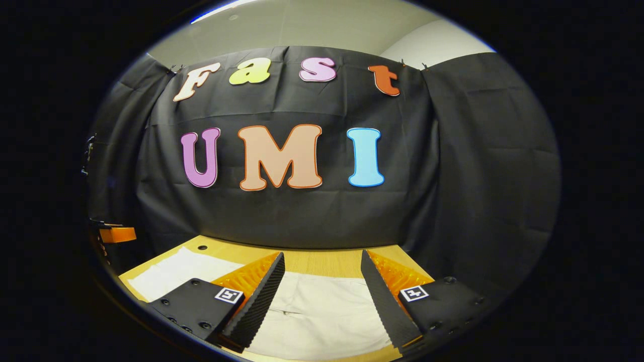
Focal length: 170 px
[request] Work out how far the surface at (370, 117) is from the camera's viewpoint.
[a] 133.0 centimeters [b] 72.3 centimeters [c] 244.6 centimeters [d] 449.9 centimeters
[reply] b
[request] From this vantage point, how far off is the surface at (392, 113)?
[a] 145.4 centimeters [b] 73.7 centimeters
[reply] b
[request] Need the farther of the surface at (189, 185) and the surface at (390, 107) from the camera.
[a] the surface at (189, 185) [b] the surface at (390, 107)
[reply] b
[request] quick q: the surface at (276, 104) under 26 centimeters from the cam?
[a] Yes [b] No
[reply] b
[request] I'd like the distance from the camera to the surface at (428, 235).
[a] 120.4 centimeters [b] 73.0 centimeters [c] 198.6 centimeters
[reply] b
[request] At what distance from the camera does the surface at (274, 92) appear?
[a] 34.1 centimeters [b] 120.1 centimeters [c] 64.0 centimeters [d] 18.2 centimeters
[reply] c
[request] How far is the surface at (390, 107) from the surface at (274, 92)?
[a] 61.6 centimeters [b] 126.8 centimeters
[reply] a
